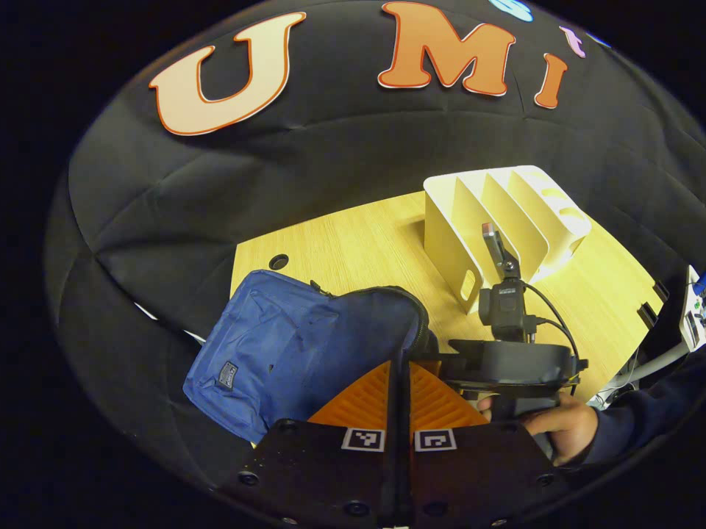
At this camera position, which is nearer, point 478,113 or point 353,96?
point 353,96

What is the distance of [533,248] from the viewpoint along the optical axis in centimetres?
37.1

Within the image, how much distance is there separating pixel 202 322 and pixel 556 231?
3.652 ft

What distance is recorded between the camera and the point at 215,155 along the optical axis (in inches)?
15.84

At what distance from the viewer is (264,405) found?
0.906 feet

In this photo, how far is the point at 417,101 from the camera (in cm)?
39.7

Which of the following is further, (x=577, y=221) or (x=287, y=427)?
(x=577, y=221)

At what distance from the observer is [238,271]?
636mm

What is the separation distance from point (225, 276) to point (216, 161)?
17.29 inches

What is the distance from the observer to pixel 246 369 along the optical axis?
0.309 metres

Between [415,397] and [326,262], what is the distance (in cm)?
51.1

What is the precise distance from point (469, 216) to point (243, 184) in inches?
20.86

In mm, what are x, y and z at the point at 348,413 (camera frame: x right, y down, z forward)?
(-5, 73, 84)

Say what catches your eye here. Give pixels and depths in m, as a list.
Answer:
- wooden table [365,250]: 0.592 m
- white bookshelf [498,213]: 0.446 m
- blue schoolbag [276,352]: 0.336 m

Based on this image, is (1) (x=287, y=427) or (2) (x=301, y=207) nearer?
(1) (x=287, y=427)

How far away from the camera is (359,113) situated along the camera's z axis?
41.1 centimetres

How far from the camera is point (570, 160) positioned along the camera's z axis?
59.1 centimetres

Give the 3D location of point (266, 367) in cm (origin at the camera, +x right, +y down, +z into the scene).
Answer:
(-14.2, 17.7, 31.6)
